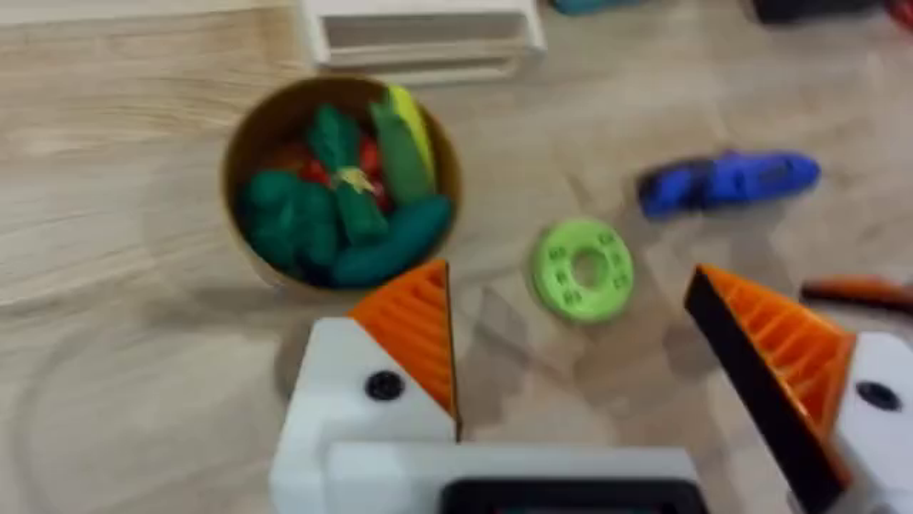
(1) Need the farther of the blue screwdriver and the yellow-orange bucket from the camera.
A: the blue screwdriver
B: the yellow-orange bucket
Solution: A
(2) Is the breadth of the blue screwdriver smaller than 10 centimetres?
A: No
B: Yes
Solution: B
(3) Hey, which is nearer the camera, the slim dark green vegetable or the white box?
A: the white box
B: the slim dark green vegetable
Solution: B
